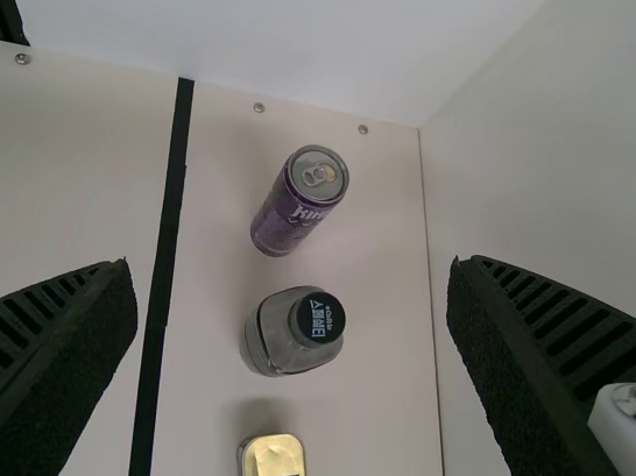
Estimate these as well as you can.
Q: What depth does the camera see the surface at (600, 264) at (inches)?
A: Looks like 13.6in.
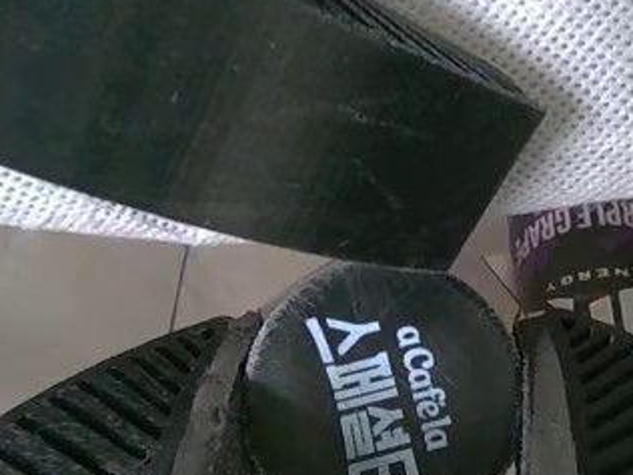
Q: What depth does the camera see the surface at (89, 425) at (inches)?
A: Looks like 3.7in.
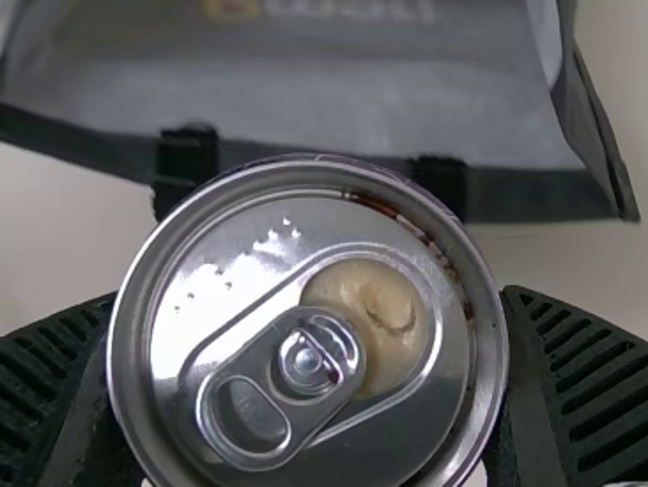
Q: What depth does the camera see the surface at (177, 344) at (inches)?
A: Looks like 3.8in.
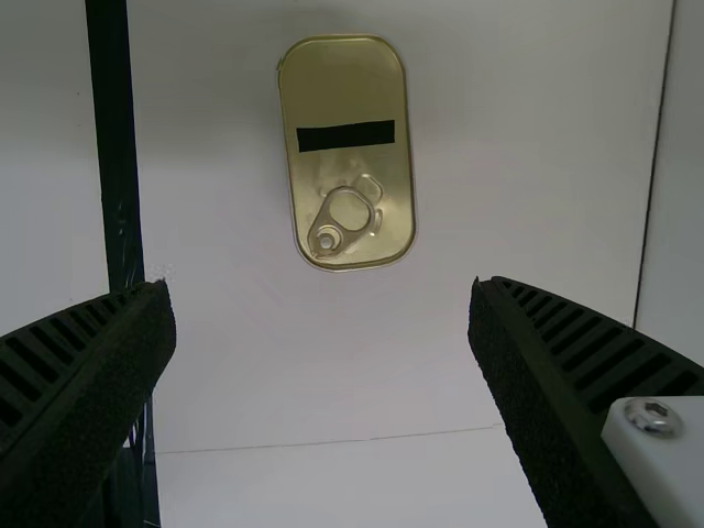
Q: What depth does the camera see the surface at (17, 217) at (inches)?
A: Looks like 8.4in.
